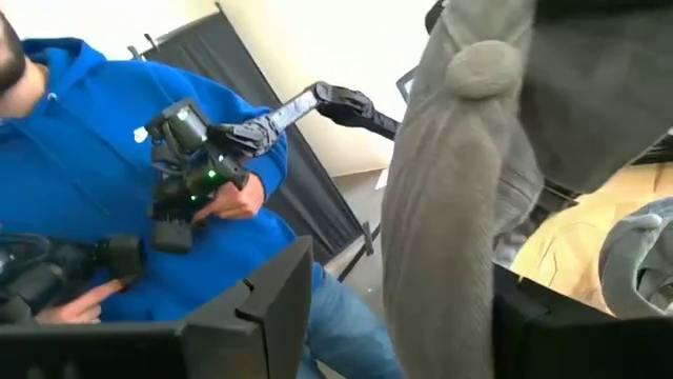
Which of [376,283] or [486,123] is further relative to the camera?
[376,283]

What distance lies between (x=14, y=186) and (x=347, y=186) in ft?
10.715

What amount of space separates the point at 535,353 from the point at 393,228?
3.9cm

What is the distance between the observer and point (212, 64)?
1963 millimetres

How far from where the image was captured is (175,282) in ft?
1.988

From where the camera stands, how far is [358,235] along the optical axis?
272.7cm

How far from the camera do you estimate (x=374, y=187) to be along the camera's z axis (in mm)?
3369

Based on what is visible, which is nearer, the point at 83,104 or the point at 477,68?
the point at 477,68

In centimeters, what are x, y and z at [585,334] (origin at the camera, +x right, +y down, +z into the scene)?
(3.5, 2.1, 4.9)

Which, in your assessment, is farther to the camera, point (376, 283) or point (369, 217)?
point (369, 217)

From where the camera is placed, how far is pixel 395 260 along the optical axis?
0.271 ft

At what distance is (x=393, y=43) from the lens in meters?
2.613

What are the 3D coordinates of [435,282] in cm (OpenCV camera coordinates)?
(2.1, 2.0, 7.6)

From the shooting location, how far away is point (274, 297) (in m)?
0.065

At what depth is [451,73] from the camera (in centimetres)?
8.7

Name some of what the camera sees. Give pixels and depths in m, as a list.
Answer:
- hat (452, 137): 0.084 m

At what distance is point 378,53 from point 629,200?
7.852 ft

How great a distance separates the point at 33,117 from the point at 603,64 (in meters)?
0.777
